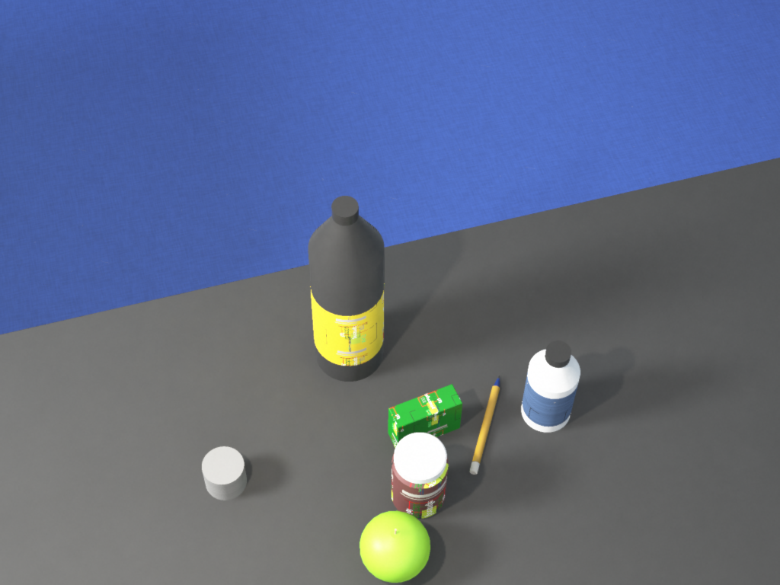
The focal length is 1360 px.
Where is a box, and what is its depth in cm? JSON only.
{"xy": [426, 414], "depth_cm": 163.5}
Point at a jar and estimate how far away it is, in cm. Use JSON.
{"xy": [419, 474], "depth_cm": 154.3}
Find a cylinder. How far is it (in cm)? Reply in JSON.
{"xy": [224, 473], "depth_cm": 161.3}
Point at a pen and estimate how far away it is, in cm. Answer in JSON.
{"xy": [485, 427], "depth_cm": 168.9}
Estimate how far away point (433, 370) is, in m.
1.75
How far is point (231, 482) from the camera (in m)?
1.61
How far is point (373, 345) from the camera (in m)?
1.69
